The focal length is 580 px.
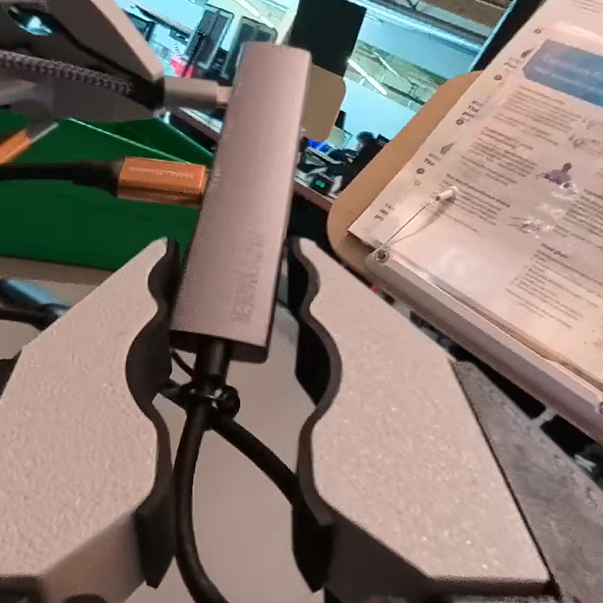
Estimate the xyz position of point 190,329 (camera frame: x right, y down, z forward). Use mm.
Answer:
(-23, 6, 114)

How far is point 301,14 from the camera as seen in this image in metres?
2.07

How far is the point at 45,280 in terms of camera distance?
35.9 cm

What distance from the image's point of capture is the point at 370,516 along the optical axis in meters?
0.07

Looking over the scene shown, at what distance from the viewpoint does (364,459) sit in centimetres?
7.8

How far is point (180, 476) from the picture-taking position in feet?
0.33

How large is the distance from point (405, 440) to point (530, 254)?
0.44m

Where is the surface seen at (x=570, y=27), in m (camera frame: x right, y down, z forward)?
(0.243, -0.253, 0.570)

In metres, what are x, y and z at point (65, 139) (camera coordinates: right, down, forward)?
(-0.144, -0.097, 0.334)

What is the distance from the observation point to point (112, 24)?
5.78 inches

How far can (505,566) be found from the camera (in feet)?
0.22

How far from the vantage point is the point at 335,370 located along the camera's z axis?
0.307 feet

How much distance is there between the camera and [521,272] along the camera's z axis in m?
0.48
